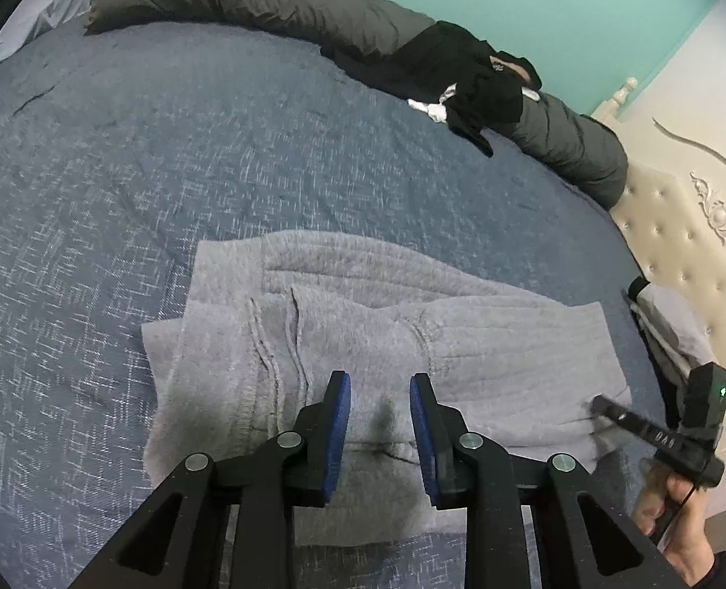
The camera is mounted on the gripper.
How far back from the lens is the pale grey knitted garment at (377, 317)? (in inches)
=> 6.3in
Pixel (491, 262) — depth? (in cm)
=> 35.4cm
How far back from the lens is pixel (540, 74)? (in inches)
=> 33.2in
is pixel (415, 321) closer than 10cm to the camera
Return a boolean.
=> false
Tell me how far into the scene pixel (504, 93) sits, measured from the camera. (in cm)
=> 63.8cm
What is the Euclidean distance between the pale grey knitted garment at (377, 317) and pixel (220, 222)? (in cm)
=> 14.7cm
